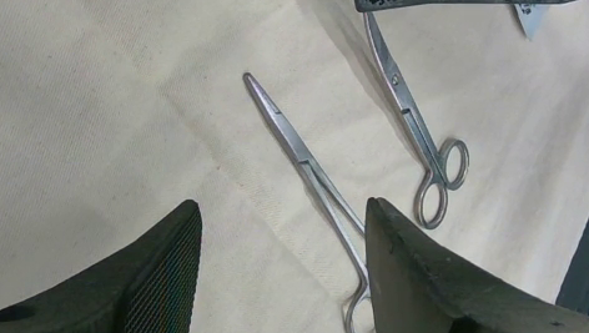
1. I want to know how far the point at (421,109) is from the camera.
about 27.4 centimeters
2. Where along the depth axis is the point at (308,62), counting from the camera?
about 22.3 centimeters
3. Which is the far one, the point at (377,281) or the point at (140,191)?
the point at (140,191)
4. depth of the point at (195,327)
about 19.8 centimeters
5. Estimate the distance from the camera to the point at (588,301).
about 41.7 centimeters
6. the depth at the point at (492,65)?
about 31.3 centimeters
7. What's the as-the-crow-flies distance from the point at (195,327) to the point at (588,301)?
about 34.2 centimeters
